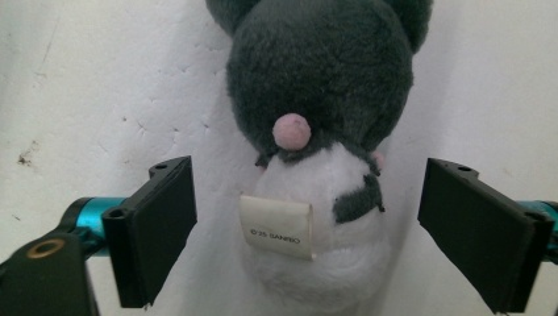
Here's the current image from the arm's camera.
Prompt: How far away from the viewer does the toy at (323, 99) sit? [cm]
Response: 7.8

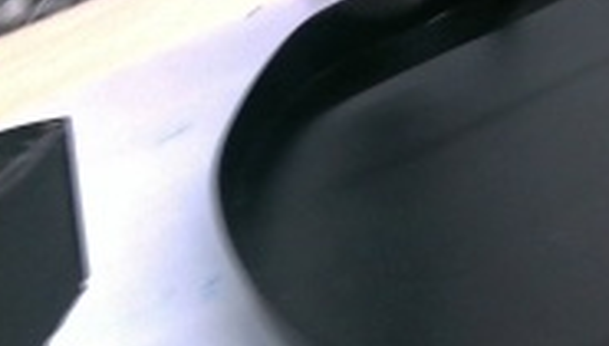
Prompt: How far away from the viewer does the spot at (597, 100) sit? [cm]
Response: 26.5

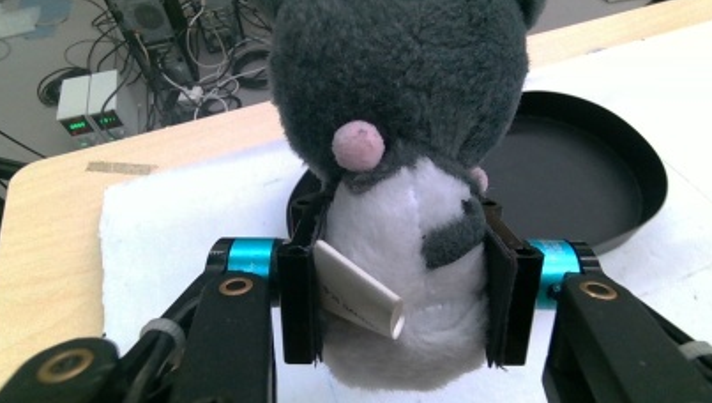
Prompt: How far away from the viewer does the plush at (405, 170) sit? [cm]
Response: 7.7

